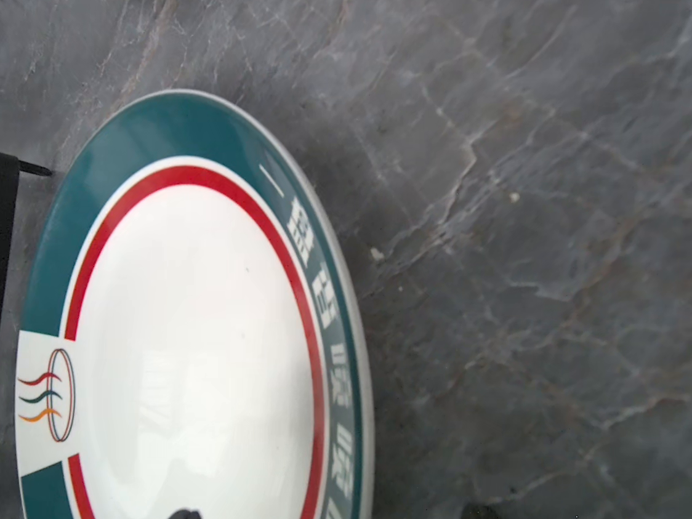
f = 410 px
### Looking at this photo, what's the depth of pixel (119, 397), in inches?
6.6 in

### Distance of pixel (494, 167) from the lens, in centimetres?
10.1 cm

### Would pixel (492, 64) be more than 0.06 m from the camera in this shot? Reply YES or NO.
YES

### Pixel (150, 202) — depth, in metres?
0.163 m

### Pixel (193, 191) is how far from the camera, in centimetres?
14.9 cm

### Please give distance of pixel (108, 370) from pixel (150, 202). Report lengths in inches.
2.9 in

